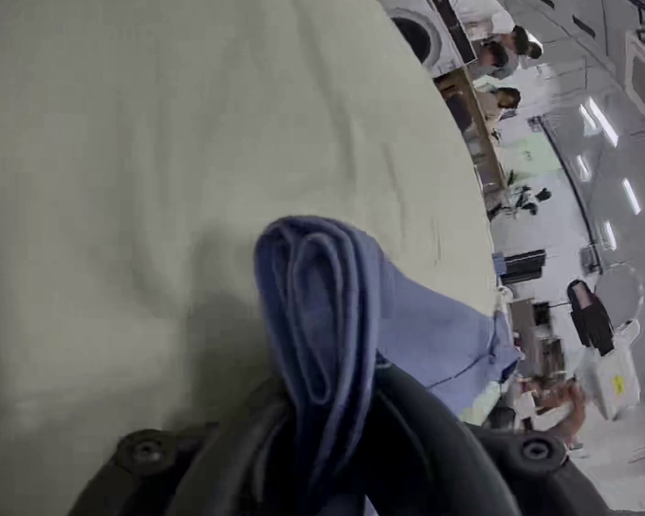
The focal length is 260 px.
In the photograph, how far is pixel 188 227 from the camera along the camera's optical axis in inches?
3.74

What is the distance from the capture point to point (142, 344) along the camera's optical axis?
0.077m

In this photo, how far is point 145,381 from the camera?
7.4 cm

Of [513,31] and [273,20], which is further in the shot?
[513,31]

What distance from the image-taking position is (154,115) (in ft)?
0.269

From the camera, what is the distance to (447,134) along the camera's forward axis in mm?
678

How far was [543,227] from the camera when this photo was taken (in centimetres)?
385.0

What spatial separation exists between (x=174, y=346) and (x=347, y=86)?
9.51 inches

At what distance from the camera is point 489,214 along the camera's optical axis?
3.750 m

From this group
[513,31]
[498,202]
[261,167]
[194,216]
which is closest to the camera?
[194,216]

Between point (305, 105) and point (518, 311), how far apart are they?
4.023 m

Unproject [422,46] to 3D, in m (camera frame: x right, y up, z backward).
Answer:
(0.536, 1.145, -1.026)

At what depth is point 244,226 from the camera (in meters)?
0.115

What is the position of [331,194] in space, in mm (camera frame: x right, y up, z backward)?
(6, 42, -169)

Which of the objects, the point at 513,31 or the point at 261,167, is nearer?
the point at 261,167

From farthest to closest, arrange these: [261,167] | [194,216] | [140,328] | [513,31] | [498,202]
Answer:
1. [498,202]
2. [513,31]
3. [261,167]
4. [194,216]
5. [140,328]

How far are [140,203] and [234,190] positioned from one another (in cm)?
4.4

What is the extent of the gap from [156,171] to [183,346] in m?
0.068

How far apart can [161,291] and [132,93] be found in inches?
3.17

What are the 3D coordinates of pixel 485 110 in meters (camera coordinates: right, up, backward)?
(1.355, 1.210, -1.647)

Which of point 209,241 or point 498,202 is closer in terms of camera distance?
point 209,241

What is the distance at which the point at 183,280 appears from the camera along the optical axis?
0.302ft

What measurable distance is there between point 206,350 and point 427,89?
83.3 cm
